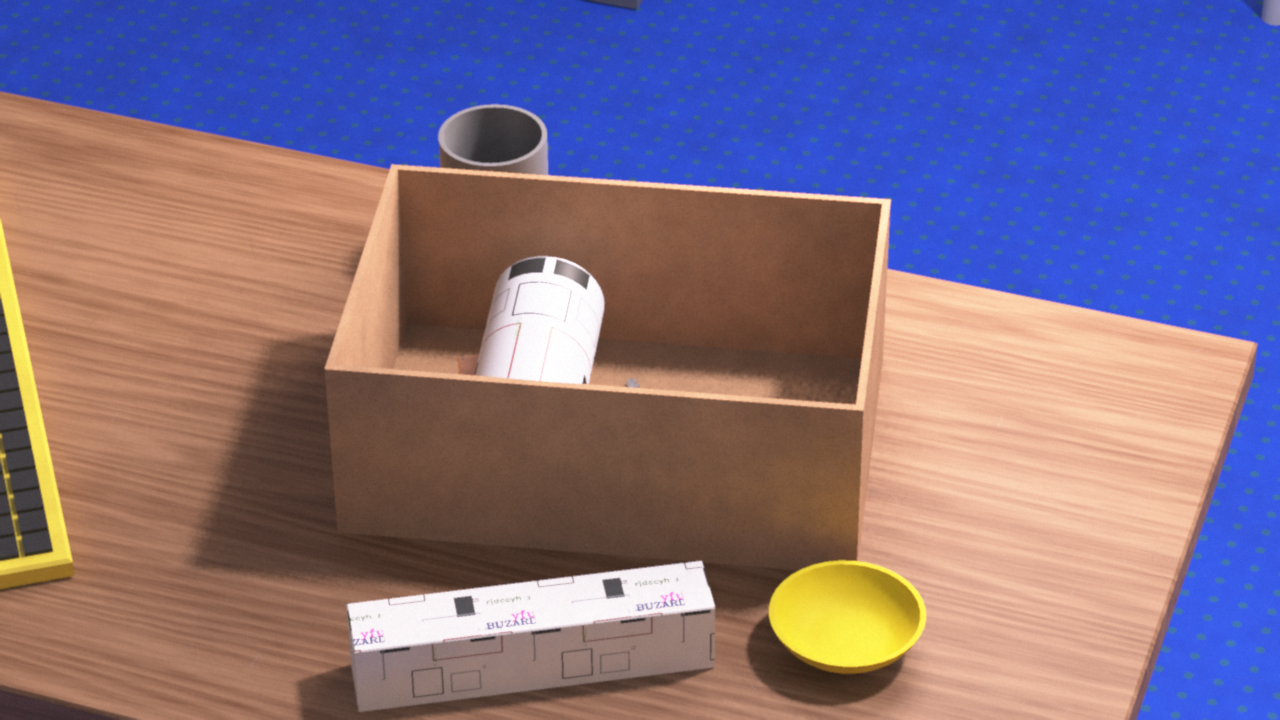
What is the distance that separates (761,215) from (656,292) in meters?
0.089

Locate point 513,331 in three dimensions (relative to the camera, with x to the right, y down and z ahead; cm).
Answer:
(-7.3, -1.6, 199.7)

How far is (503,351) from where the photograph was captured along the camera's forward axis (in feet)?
6.515

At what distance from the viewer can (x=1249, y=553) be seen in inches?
118.92

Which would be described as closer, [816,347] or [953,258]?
[816,347]

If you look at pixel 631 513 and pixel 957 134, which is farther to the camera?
pixel 957 134

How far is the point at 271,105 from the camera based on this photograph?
141.05 inches

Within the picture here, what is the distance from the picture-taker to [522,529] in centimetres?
197.5

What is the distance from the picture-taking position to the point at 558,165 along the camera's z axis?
137.55 inches

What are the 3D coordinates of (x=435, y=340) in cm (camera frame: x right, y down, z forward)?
(-12.6, -1.2, 213.2)

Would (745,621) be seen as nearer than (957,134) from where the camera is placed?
Yes

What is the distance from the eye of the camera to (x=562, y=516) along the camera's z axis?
6.445ft

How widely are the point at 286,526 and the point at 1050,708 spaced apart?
0.454 meters

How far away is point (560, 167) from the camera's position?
349.1cm

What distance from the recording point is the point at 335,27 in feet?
12.138

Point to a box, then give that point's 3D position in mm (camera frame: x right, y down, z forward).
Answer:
(531, 636), at (-59, 149, 1864)

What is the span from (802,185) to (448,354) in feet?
4.536

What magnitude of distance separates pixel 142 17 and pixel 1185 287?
3.836ft
